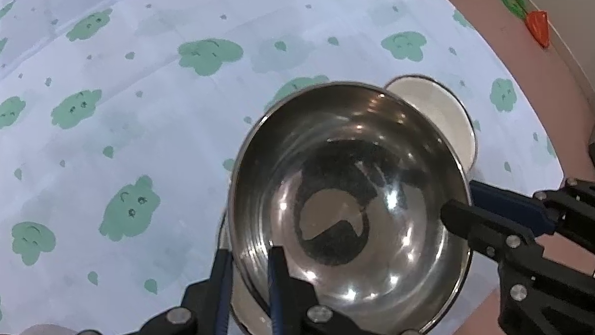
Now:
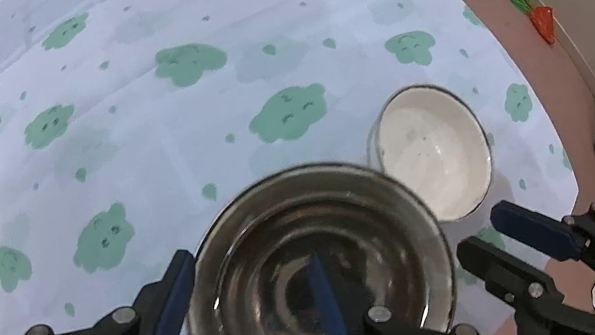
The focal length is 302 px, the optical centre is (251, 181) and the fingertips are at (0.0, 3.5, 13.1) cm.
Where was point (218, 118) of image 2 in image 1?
[236, 103]
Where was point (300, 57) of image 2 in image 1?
[307, 53]
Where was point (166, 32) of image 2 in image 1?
[187, 28]
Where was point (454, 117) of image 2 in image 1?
[442, 103]
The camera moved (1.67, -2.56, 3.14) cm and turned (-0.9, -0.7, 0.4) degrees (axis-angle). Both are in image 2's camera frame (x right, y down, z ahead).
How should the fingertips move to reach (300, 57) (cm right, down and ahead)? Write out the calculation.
In image 1: (307, 53)
Lens distortion: too large to triangulate
Estimated depth: about 25.5 cm
Right of the camera: about 4.5 cm
Down from the camera: about -11.2 cm
Offset = (right, down, depth) - fingertips = (4.5, -11.2, 25.5) - (0.0, 3.5, 13.1) = (4.5, -14.7, 12.4) cm
Between the fingers? no
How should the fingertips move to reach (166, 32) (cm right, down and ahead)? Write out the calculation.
In image 1: (187, 28)
Lens distortion: too large to triangulate
Estimated depth: about 26.8 cm
Right of the camera: about -8.4 cm
Down from the camera: about -14.9 cm
Offset = (right, down, depth) - fingertips = (-8.4, -14.9, 26.8) - (0.0, 3.5, 13.1) = (-8.4, -18.4, 13.7) cm
Between the fingers? no
